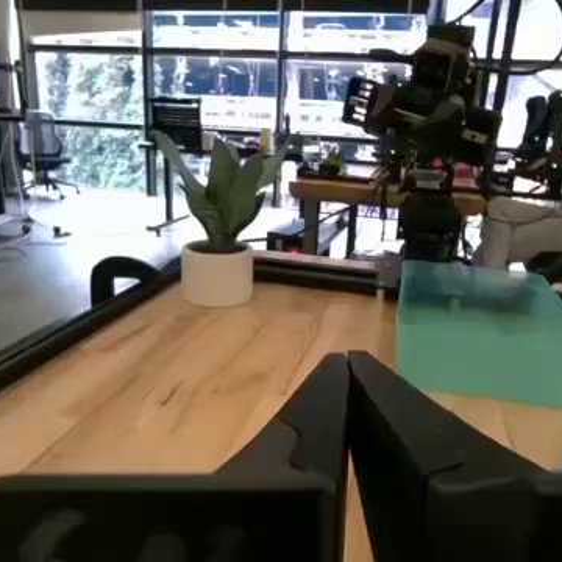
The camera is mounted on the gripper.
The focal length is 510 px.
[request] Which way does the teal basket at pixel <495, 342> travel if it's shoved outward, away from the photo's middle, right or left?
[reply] right
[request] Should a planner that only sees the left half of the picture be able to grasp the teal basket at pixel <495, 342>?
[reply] no
